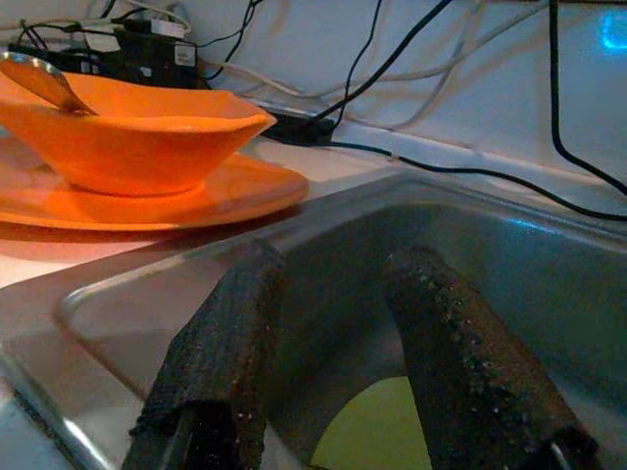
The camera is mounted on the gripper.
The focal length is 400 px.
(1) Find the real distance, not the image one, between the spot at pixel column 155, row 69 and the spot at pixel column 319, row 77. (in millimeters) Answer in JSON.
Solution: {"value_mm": 274}
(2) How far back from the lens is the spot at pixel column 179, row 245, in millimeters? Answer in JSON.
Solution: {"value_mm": 206}
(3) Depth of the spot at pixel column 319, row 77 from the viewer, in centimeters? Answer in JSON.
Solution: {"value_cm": 55.5}
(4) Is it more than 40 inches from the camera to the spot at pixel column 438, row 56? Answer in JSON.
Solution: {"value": false}
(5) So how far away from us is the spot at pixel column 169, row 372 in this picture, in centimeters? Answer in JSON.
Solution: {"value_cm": 6.3}
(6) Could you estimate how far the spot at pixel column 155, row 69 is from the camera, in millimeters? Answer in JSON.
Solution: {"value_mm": 622}
